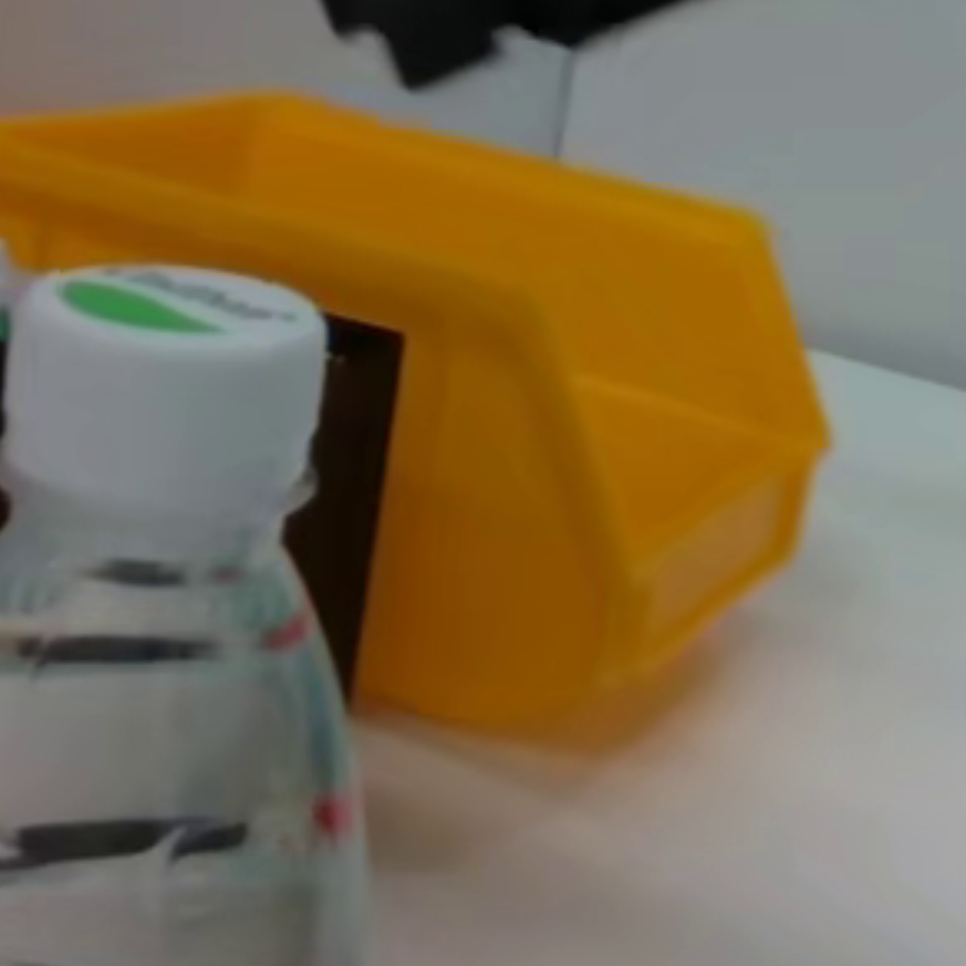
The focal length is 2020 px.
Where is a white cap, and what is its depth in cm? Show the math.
Pixel: (161, 390)
Endpoints: (12, 367), (318, 411)
Size in pixels = √((318 − 12)² + (411 − 367)²) = 309 px
True size ≈ 3.1 cm
Distance = focal length × true size / size in pixels = 2020 × 3.1 / 309 = 20.3 cm
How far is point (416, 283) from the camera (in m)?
0.482
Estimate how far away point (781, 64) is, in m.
0.933
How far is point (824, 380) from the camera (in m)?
0.882
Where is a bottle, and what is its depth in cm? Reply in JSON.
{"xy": [111, 788], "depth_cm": 20.8}
